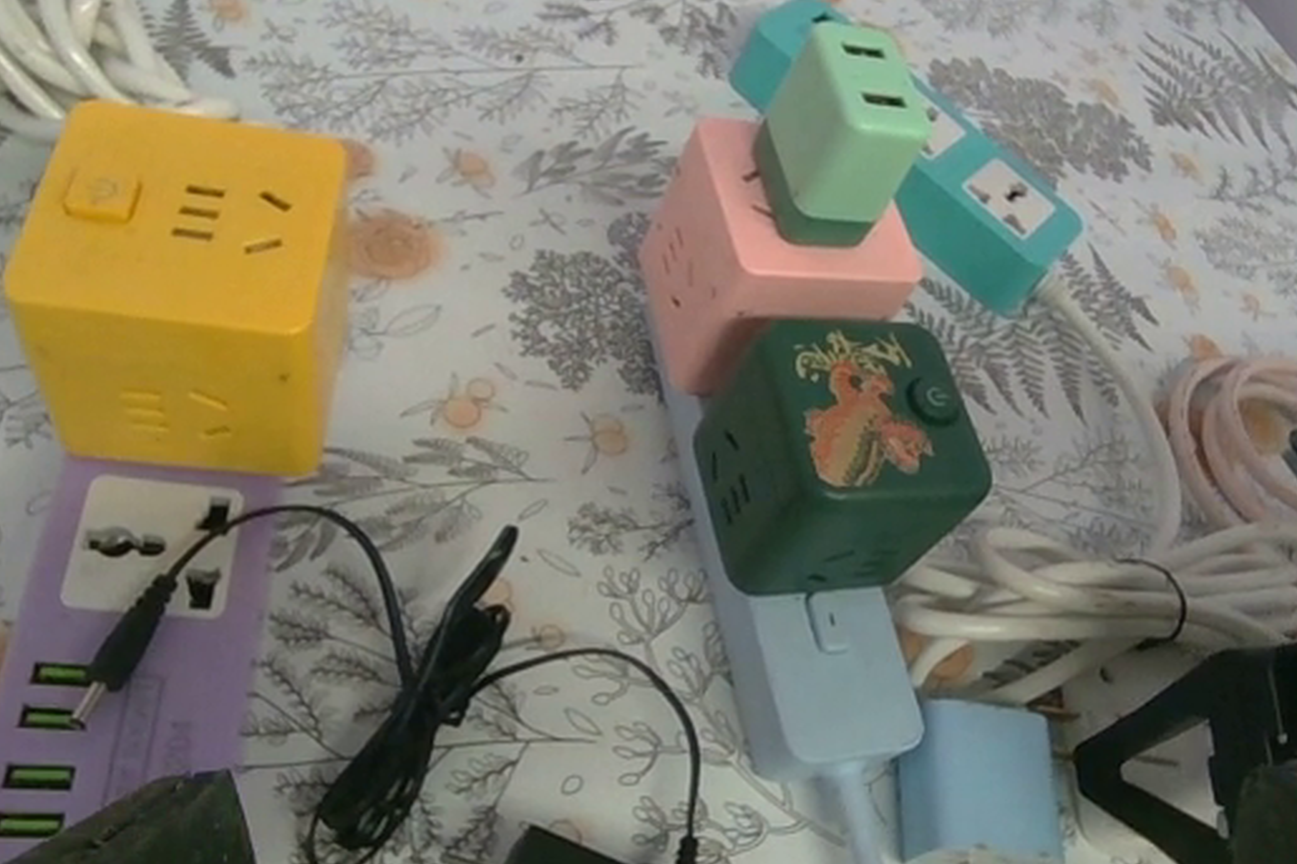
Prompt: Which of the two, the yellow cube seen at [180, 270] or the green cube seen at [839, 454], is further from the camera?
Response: The green cube is the farther one.

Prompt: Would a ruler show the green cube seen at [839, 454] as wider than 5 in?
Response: no

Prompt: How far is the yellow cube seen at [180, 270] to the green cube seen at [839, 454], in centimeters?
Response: They're about 15.2 cm apart.

